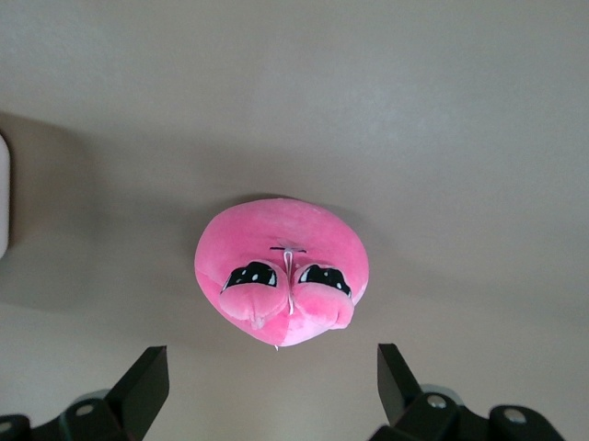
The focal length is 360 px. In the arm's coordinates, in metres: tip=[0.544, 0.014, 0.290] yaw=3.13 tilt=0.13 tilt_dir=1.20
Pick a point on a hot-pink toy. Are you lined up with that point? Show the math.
Hot-pink toy: pixel (281, 265)
Going straight down, the gripper lands at: (291, 242)
Offset right in the picture ≈ -0.009 m
Offset up in the picture ≈ -0.016 m
Picture right, in the arm's axes = (cos(yaw), sin(yaw)) = (cos(3.13), sin(3.13)) = (-1.000, 0.012)
Picture up, in the arm's axes = (-sin(yaw), cos(yaw)) = (-0.012, -1.000)
Move = offset right × picture right + offset up × picture up = -0.009 × (-1.000, 0.012) + (-0.016) × (-0.012, -1.000) = (0.009, 0.016) m
New position = tip + move = (0.544, 0.014) + (0.009, 0.016) = (0.553, 0.030) m
Length of the move = √(0.009² + 0.016²) = 0.018 m
Lined up (within 0.02 m)? 0.018 < 0.02, so yes
